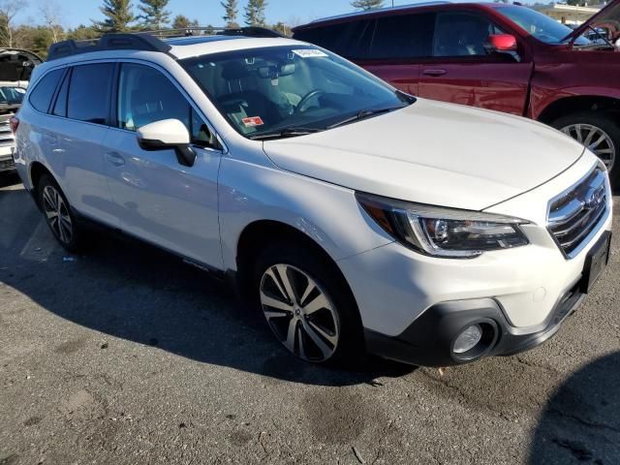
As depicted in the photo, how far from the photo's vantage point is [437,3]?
5910 mm

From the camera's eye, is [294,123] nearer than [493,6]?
Yes

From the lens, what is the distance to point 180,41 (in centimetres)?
376

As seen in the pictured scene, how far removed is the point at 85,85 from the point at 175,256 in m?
1.63

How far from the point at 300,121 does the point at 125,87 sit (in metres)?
1.35

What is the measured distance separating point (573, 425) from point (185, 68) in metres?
2.75

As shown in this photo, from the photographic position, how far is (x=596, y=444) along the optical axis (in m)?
2.24

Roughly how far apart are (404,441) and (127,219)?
2.39 metres

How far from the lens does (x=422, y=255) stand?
220 centimetres

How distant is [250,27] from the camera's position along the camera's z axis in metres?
4.23

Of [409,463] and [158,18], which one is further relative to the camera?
[158,18]

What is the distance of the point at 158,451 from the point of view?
7.96 feet

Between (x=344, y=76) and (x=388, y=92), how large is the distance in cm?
34

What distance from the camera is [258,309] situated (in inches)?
130

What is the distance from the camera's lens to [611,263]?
3764 mm

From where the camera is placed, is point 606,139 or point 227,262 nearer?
point 227,262

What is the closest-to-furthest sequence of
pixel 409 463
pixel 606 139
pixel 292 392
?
1. pixel 409 463
2. pixel 292 392
3. pixel 606 139

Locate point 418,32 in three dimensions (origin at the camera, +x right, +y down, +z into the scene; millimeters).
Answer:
(1175, -2177, 5945)

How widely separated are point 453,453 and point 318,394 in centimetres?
71

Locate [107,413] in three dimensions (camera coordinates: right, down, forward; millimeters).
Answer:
(-1005, 895, 2707)

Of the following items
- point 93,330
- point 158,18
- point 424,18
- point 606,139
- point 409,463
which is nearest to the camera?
point 409,463

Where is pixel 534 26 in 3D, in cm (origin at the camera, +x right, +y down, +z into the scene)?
(224, -205, 545)

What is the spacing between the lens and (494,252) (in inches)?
86.7
